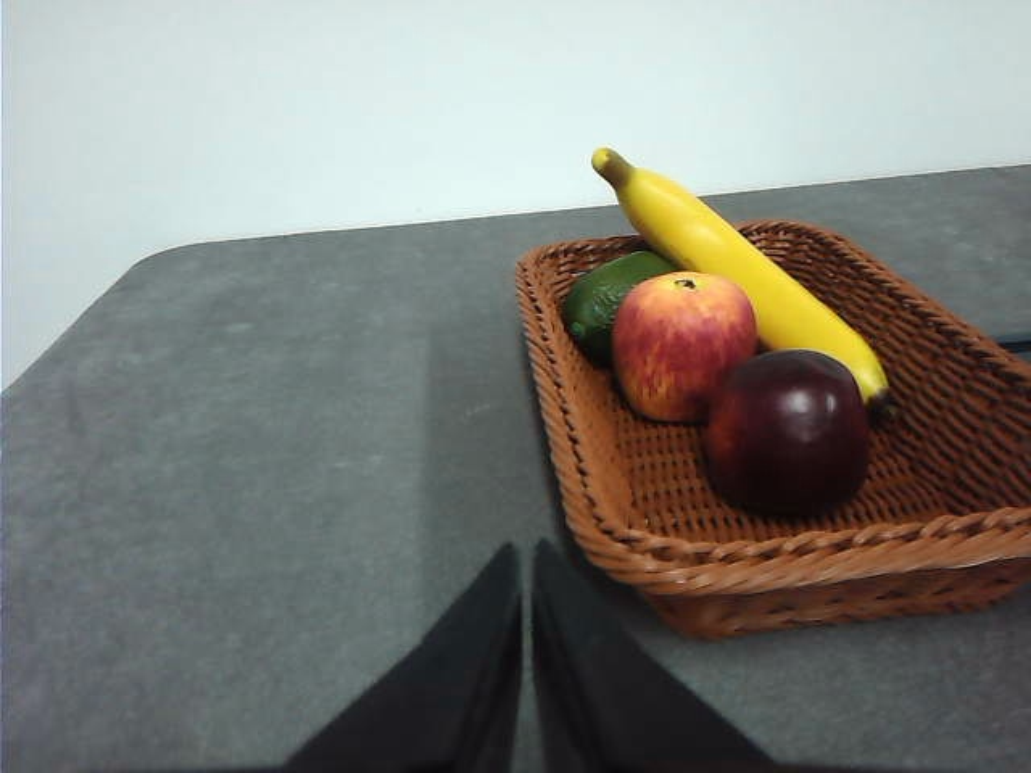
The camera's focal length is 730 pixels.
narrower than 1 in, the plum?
Nope.
